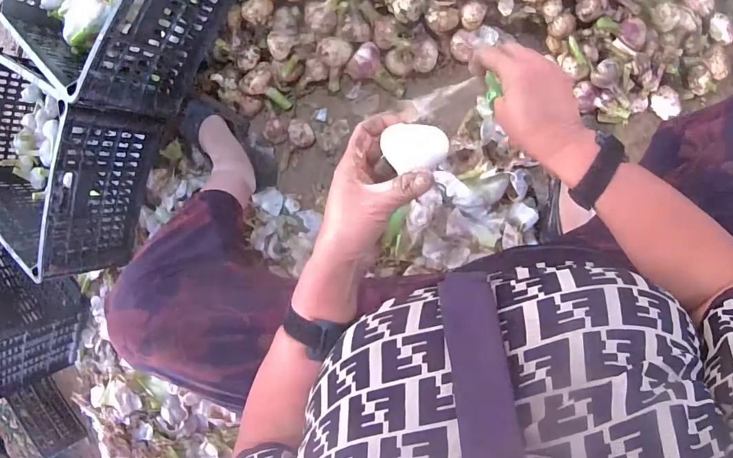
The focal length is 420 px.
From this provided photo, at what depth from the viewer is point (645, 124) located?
2.028 ft

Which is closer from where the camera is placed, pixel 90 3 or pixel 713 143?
pixel 713 143

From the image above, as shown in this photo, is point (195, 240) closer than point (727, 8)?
Yes

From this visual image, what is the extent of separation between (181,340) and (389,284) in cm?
23.1

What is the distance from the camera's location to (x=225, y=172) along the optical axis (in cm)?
61.7

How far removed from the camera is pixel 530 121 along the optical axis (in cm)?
31.6

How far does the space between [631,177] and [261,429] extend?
382 millimetres

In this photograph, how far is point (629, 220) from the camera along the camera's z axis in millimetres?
302

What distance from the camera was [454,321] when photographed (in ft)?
0.864

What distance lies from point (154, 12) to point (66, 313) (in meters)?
0.647

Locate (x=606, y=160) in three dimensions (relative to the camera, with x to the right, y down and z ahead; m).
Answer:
(0.192, -0.049, 0.294)

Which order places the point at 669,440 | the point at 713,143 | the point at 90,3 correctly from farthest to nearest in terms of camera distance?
the point at 90,3 > the point at 713,143 > the point at 669,440

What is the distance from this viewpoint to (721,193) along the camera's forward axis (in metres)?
0.332

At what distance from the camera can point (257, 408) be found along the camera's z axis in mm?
343

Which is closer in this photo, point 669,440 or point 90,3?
point 669,440

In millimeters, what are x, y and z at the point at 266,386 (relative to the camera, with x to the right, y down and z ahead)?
(-88, 141, 347)

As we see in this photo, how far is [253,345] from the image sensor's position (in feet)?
1.228

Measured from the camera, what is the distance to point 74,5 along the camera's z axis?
0.511 metres

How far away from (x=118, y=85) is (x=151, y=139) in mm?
158

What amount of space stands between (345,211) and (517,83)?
0.577 feet

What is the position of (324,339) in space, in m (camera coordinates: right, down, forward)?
(-0.035, 0.092, 0.338)

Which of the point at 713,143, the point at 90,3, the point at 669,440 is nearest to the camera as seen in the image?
the point at 669,440

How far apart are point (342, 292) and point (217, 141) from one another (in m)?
0.425
